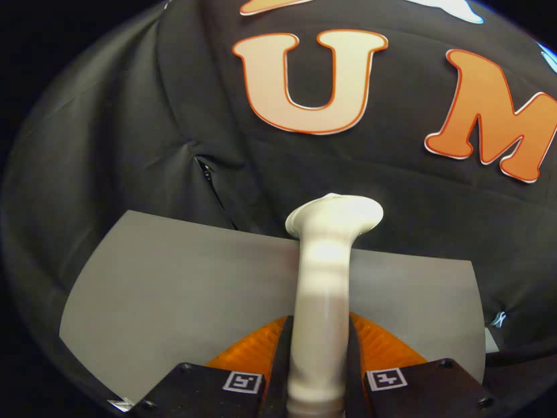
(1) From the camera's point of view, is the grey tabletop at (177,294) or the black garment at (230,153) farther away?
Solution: black garment
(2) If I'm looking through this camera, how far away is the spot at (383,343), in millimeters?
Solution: 82
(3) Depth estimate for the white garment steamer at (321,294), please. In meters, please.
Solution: 0.114
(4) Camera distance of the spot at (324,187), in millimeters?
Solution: 606
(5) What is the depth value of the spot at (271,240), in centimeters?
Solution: 25.2
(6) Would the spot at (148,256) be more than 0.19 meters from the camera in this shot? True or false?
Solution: True
